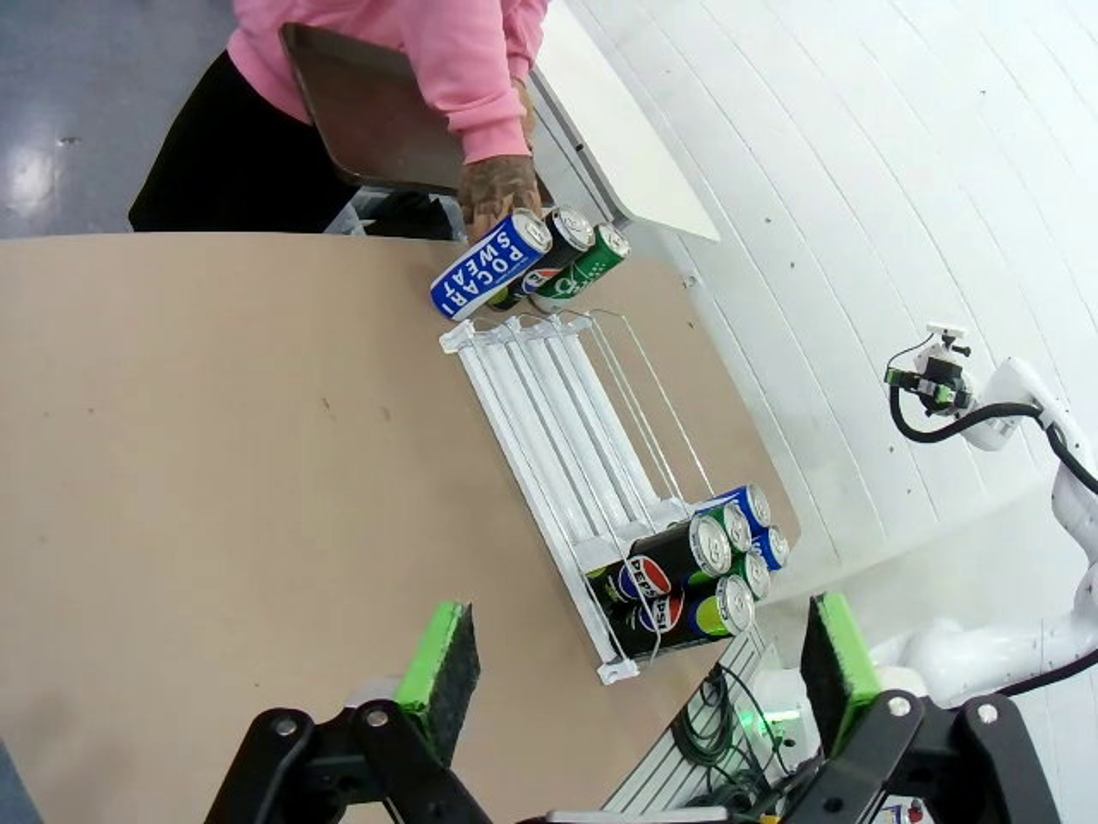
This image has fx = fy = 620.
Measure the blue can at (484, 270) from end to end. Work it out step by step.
True size ≈ 13.6 cm
Edges: (439, 311), (541, 221)
Apparent size = √((541 - 439)² + (311 - 221)²) = 136 px
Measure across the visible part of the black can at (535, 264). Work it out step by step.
True size ≈ 14.6 cm
Edges: (492, 308), (584, 216)
Apparent size = √((584 - 492)² + (308 - 216)²) = 130 px
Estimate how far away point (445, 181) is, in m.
0.732
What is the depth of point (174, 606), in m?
0.324
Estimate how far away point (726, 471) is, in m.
0.961
